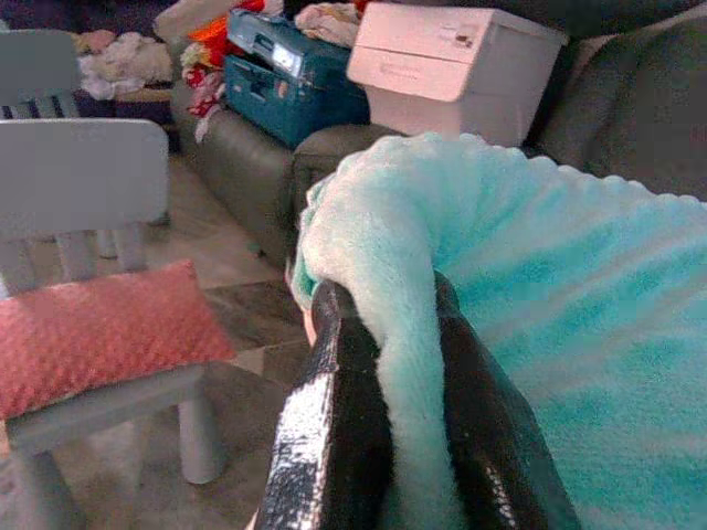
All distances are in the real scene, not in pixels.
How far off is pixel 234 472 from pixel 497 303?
3.339ft

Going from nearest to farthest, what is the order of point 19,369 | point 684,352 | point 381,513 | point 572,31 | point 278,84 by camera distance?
point 381,513, point 684,352, point 19,369, point 572,31, point 278,84

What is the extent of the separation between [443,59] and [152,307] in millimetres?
794

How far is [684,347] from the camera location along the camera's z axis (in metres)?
0.105

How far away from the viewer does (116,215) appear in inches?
33.67

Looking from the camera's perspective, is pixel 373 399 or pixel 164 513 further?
pixel 164 513

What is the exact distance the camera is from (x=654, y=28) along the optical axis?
3.621 ft

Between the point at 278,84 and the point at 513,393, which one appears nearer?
the point at 513,393

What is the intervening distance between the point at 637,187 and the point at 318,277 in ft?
0.435

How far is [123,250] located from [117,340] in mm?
219

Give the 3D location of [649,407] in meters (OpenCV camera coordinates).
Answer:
(0.060, 0.029, 0.093)

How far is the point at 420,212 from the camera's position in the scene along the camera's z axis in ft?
0.318

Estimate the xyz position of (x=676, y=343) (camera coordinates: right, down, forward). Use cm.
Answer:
(7.6, 1.8, 10.6)

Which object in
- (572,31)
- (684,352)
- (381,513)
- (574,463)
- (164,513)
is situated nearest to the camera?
(381,513)

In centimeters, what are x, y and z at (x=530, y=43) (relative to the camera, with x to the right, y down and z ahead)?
(41.5, -53.5, 107.2)

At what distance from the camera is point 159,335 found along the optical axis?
0.779 meters

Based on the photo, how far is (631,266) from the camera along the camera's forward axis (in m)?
0.126

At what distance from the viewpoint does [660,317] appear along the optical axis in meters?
0.116

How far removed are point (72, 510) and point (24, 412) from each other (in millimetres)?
268

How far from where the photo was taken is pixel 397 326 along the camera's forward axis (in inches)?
2.57

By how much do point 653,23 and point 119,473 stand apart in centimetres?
157.6

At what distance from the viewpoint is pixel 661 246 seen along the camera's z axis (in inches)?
5.29

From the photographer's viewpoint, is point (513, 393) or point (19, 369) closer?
point (513, 393)
